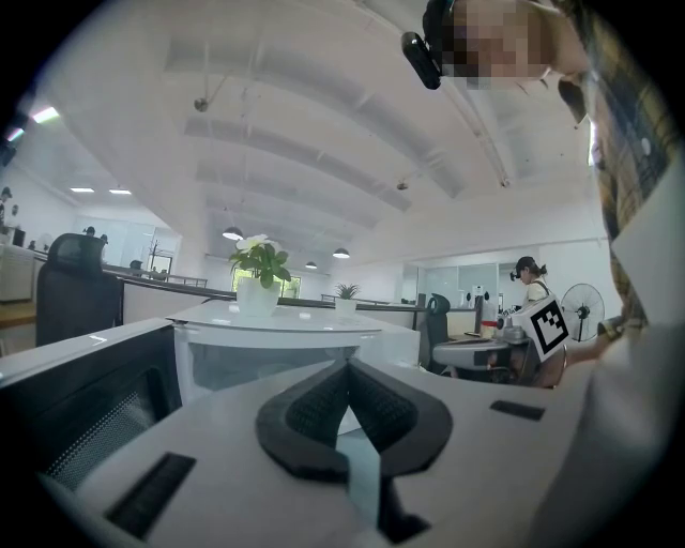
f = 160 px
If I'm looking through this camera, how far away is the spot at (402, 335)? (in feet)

1.0 ft

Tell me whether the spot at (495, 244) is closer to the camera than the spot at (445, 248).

yes

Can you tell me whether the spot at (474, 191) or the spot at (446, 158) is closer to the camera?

the spot at (446, 158)

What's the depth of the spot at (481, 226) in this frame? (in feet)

9.1 ft

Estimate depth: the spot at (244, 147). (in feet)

7.7 ft

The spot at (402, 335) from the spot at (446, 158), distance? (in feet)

11.4 ft

